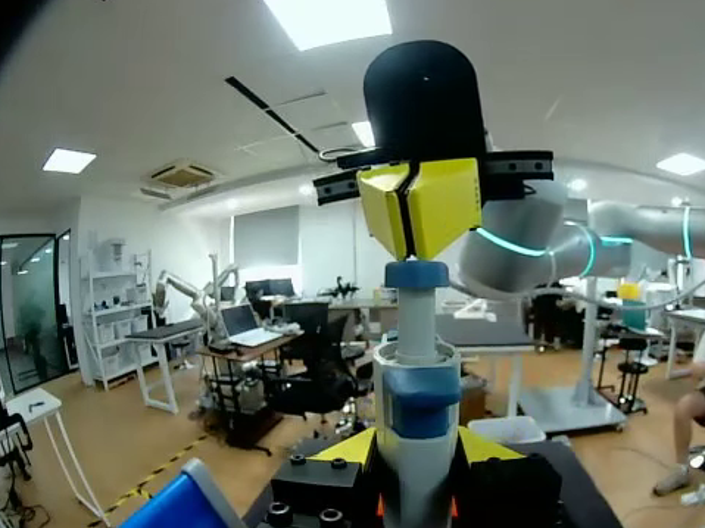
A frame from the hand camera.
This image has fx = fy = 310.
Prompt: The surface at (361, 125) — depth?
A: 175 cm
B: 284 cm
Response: B

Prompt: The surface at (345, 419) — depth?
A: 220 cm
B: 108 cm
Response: A

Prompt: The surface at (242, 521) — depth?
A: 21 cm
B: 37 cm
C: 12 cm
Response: A

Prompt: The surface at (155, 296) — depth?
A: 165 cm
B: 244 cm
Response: B

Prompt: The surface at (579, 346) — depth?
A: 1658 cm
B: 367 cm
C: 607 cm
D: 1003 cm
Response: B

